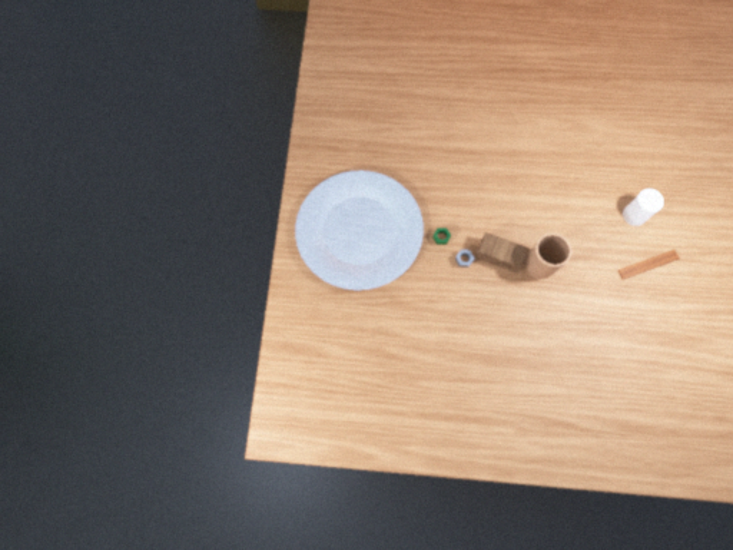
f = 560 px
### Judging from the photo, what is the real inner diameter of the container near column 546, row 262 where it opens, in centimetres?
5.9

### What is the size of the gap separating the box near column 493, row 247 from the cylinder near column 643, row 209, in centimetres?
22.6

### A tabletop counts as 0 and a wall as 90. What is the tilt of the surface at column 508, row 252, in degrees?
1

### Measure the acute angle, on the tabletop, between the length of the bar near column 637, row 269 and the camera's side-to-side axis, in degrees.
20

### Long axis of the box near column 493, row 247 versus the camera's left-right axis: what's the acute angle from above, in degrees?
22

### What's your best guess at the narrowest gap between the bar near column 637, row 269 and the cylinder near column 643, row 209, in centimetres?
7.2

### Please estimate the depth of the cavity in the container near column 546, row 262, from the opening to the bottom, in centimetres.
8.6

